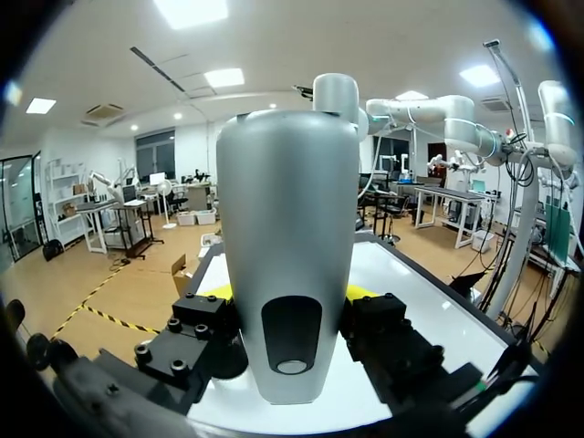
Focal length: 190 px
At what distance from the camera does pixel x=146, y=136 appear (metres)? 4.46 m.
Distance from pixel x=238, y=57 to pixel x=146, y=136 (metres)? 4.64 m.
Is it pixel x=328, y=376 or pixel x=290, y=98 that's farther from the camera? Pixel x=290, y=98.
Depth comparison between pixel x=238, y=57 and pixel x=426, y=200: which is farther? Pixel x=426, y=200.
